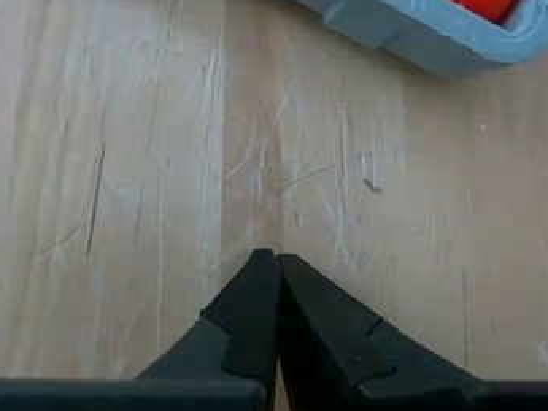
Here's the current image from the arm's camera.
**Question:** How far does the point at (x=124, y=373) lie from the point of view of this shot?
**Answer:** 9.9 cm

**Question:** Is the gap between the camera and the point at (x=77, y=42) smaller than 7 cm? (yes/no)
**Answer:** no

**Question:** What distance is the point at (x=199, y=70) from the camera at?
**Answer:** 11.0 cm

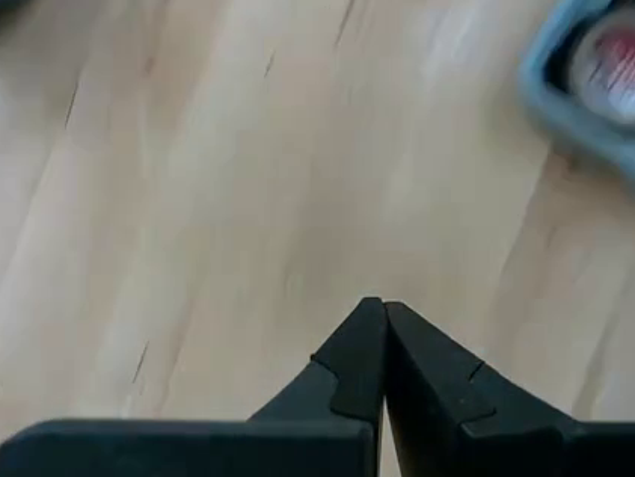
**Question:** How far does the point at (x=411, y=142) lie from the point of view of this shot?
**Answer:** 18.1 cm

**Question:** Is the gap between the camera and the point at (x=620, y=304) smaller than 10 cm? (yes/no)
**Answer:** no

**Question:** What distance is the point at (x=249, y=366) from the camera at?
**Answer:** 18.6 cm

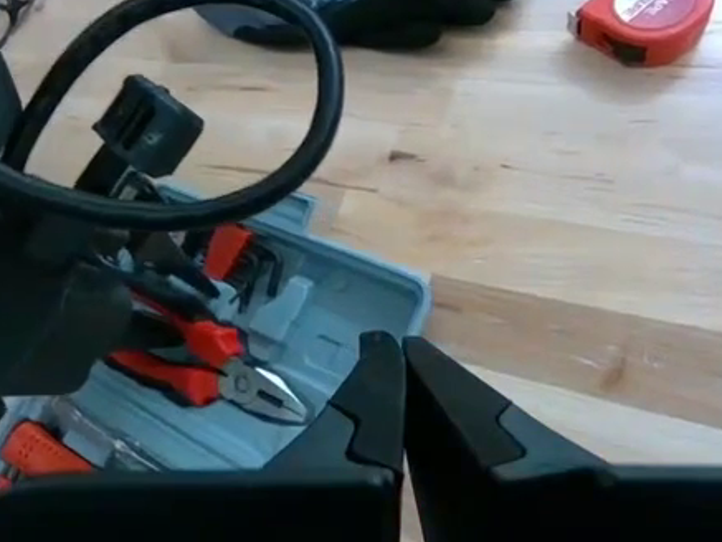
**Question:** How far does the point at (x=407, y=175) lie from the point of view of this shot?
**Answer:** 32.6 cm

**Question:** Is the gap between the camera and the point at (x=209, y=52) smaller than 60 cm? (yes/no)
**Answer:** yes

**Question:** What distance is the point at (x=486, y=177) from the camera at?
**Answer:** 31.1 cm

